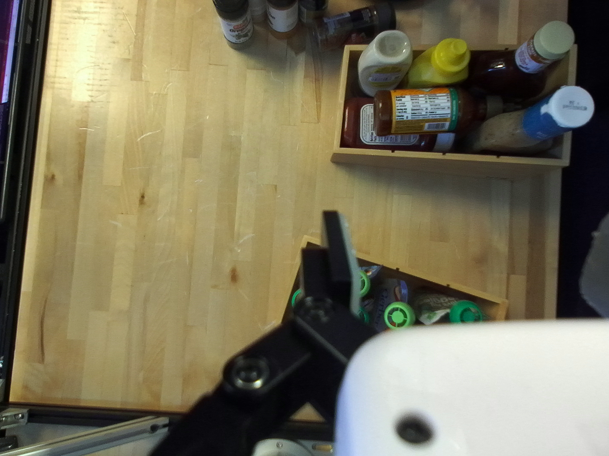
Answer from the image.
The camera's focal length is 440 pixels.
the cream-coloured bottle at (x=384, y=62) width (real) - 5.7 cm
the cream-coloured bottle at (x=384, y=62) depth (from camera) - 50.3 cm
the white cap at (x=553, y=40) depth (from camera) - 43.3 cm
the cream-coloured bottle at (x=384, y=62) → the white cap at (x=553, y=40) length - 16.6 cm
